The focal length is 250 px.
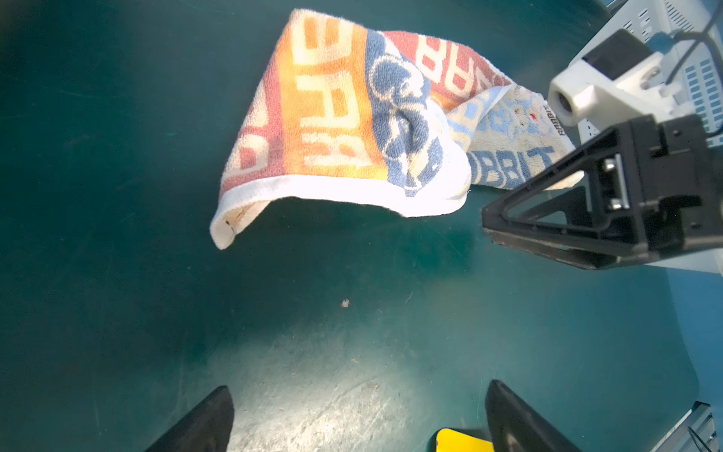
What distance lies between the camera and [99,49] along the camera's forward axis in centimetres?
14.0

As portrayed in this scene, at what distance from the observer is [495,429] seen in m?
0.087

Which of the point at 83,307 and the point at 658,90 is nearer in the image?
the point at 83,307

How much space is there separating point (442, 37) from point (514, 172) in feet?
0.494

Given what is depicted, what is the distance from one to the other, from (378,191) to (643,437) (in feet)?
1.663

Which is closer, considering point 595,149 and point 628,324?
point 595,149

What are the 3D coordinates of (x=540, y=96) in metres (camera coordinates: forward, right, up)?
(0.303, 0.218, 0.155)

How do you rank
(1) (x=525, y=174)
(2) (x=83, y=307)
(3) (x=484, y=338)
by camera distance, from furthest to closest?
1. (1) (x=525, y=174)
2. (3) (x=484, y=338)
3. (2) (x=83, y=307)

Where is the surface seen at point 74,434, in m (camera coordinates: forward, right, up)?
(0.119, -0.135, -0.088)

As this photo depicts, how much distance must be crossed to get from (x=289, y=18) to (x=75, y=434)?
264 millimetres

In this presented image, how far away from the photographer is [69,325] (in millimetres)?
123

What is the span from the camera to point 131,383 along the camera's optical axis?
0.130m

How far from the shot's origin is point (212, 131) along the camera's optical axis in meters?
0.159

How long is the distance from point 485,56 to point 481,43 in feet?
0.047

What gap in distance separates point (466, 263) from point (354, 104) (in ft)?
0.544

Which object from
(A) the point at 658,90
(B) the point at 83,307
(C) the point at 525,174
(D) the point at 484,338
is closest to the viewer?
(B) the point at 83,307

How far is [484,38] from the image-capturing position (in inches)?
11.49

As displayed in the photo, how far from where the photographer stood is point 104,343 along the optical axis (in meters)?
0.127

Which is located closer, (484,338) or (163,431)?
(163,431)

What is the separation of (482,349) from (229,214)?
0.774 ft

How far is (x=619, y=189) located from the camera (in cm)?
13.2

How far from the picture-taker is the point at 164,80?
0.497ft

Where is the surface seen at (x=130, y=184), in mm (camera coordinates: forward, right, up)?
(139, -125, 25)
